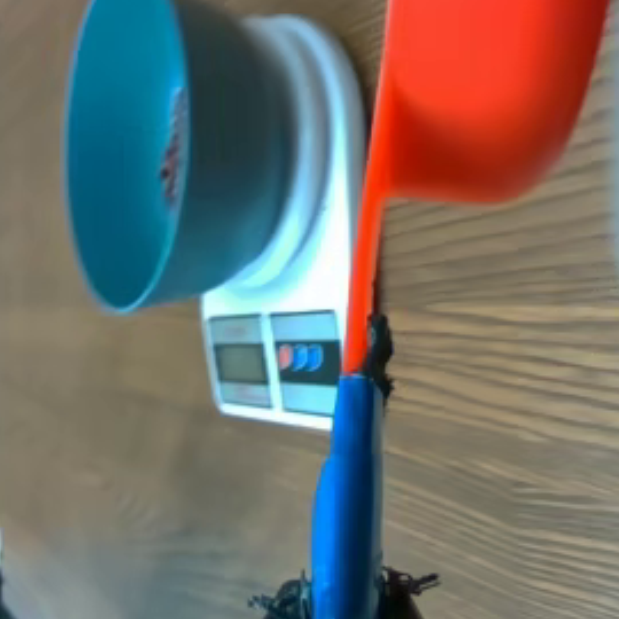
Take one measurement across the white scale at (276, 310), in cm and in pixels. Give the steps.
Physical size ≈ 21.6 cm
Edge pixels: (262, 417), (306, 21)
Apparent size = √((306 − 262)² + (417 − 21)²) = 398 px
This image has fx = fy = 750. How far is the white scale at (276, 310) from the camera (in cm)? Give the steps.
Distance = focal length × physical size / apparent size = 750 × 21.6 / 398 = 40.7 cm
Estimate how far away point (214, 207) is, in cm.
32.6
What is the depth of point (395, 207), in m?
0.362
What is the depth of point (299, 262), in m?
0.385
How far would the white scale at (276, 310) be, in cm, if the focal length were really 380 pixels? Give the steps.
Distance = focal length × physical size / apparent size = 380 × 21.6 / 398 = 20.6 cm
